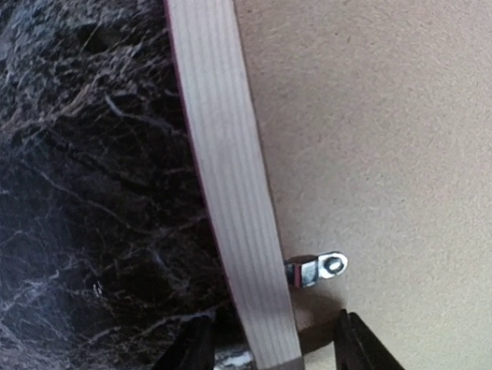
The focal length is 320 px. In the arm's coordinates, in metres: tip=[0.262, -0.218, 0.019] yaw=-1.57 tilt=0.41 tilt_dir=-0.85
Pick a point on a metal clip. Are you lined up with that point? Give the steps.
Metal clip: pixel (305, 271)
Where the gripper would land: (274, 329)
Offset right in the picture ≈ 0.012 m
Offset up in the picture ≈ 0.019 m
Picture right, in the arm's axes = (cos(yaw), sin(yaw)) = (cos(-1.57), sin(-1.57)) = (0.001, -1.000)
Picture up, in the arm's axes = (-sin(yaw), cos(yaw)) = (1.000, 0.001)
Move = offset right * picture right + offset up * picture up = 0.012 * (0.001, -1.000) + 0.019 * (1.000, 0.001) = (0.019, -0.012) m
New position = tip + move = (0.262, -0.218) + (0.019, -0.012) = (0.281, -0.230) m
Distance to move = sqrt(0.019^2 + (-0.012)^2) = 0.022 m
Lined up (within 0.02 m)? 0.022 >= 0.02, so no
